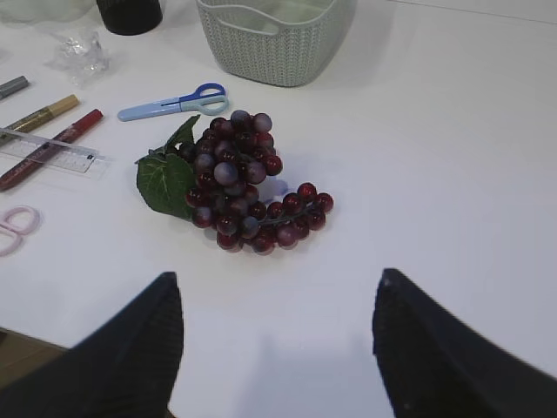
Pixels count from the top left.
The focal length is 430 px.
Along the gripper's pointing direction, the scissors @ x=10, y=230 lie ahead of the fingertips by 25cm.
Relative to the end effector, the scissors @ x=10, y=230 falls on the left.
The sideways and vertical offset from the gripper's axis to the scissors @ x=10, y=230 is 23cm to the left and 12cm down.
